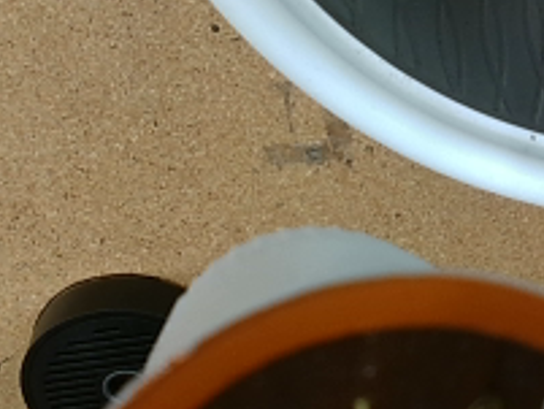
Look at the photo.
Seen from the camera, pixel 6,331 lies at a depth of 0.49 m.
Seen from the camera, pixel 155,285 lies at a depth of 0.46 m.
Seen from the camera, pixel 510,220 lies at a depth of 0.44 m.
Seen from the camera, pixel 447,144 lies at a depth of 0.20 m.
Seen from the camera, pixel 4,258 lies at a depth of 0.46 m.
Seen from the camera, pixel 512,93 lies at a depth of 0.20 m.
